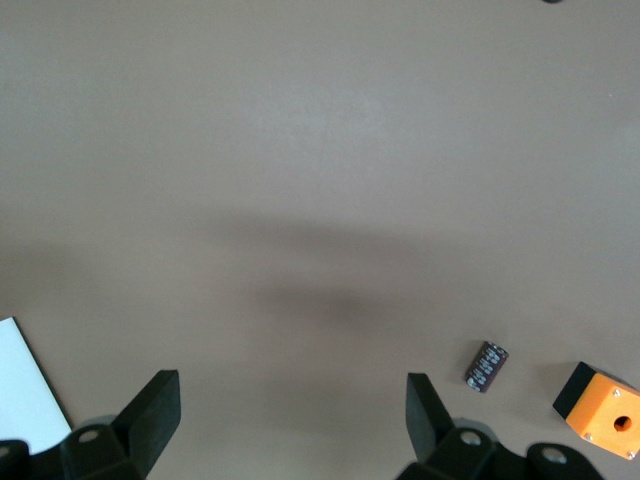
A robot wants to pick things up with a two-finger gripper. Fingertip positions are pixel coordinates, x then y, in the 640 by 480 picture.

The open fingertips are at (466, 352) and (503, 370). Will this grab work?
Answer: Yes

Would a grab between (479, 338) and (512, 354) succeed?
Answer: Yes

